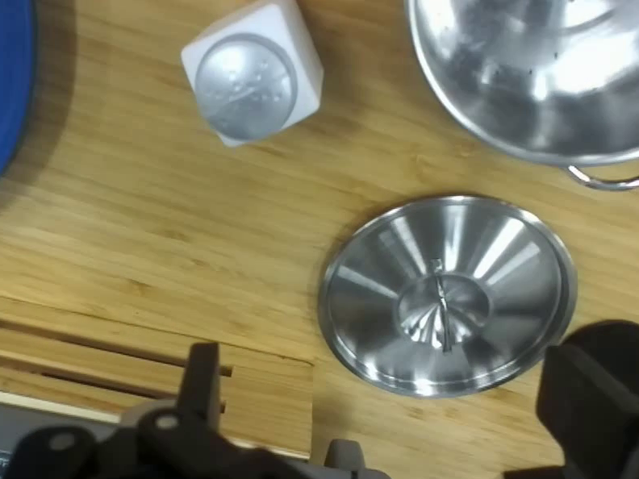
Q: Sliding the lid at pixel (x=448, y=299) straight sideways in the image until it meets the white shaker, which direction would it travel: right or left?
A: left
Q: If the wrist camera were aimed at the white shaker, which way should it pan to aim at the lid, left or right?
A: right
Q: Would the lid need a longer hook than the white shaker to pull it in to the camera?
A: yes
